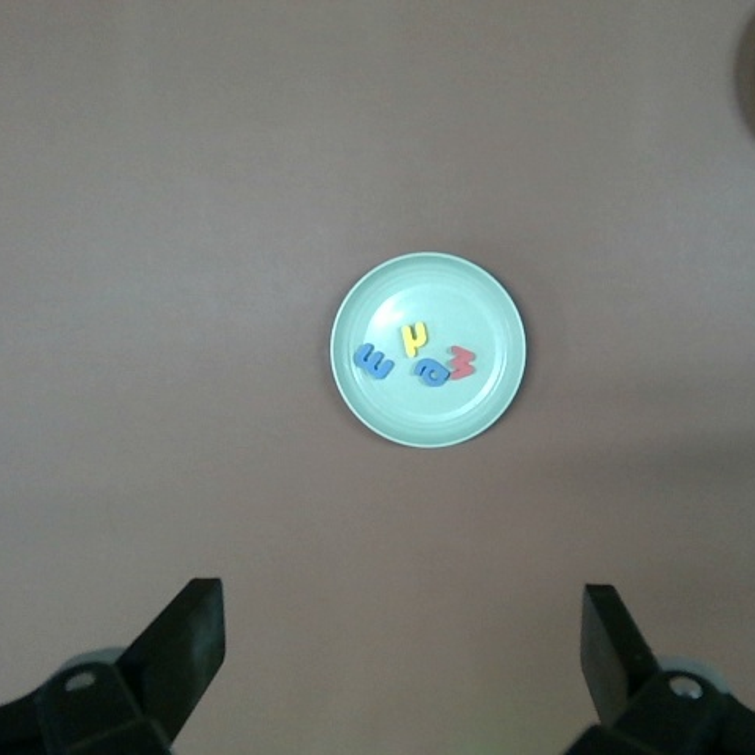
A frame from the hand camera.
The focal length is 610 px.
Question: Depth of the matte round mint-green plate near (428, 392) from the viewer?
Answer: Close to 65 centimeters.

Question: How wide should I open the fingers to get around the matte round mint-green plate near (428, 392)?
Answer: Just about 20 centimeters.

